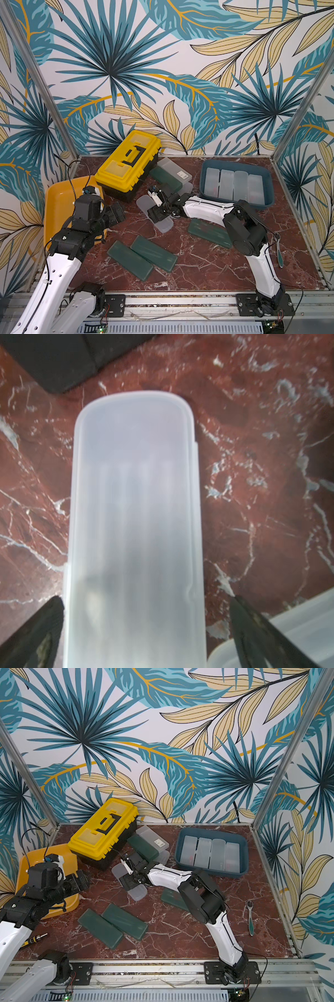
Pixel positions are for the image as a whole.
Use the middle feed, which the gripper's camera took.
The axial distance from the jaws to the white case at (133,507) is 4.5 cm.
